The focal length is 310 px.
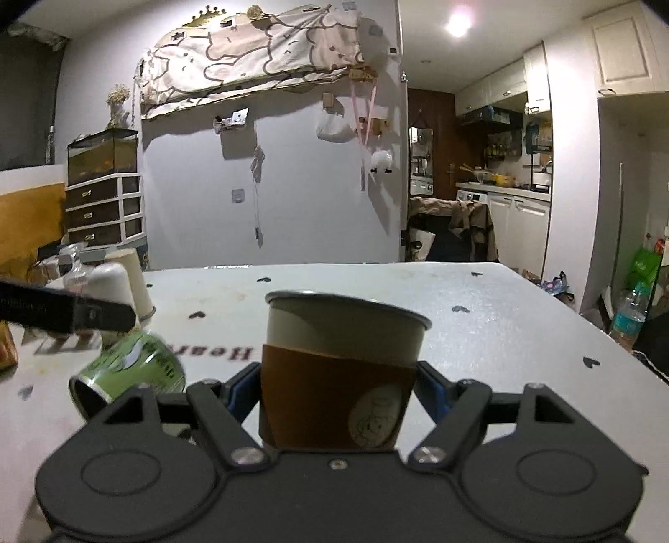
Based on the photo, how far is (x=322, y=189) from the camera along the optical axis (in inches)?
46.56

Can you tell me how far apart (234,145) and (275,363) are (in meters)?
1.24

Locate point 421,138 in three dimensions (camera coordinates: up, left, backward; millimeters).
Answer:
(1672, -893, -3081)

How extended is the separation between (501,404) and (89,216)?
142.1cm

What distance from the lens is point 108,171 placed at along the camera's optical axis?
3.020 feet

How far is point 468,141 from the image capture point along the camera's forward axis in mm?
3050

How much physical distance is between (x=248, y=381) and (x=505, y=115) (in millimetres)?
3125

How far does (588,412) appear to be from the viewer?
206 mm

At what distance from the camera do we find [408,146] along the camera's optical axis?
1.15 metres

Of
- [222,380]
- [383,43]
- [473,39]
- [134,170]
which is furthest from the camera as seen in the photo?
[473,39]

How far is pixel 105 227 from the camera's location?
38.07 inches

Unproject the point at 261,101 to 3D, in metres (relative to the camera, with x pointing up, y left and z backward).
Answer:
(0.747, 0.318, -1.043)

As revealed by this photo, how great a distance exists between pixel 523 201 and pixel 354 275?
1913 millimetres

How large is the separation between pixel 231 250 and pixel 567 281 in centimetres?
179.0

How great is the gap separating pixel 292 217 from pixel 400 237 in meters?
0.45

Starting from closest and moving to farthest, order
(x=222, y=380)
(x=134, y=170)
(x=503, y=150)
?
(x=222, y=380) < (x=134, y=170) < (x=503, y=150)

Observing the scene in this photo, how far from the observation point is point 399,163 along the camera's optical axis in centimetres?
114.8

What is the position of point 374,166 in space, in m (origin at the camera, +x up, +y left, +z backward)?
(0.474, -0.128, -1.128)

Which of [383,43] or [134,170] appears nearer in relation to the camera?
[383,43]

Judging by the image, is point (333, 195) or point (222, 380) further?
point (333, 195)

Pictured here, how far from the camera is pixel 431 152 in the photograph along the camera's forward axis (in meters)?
3.13

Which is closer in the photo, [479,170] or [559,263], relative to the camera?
[559,263]

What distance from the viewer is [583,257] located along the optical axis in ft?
4.26
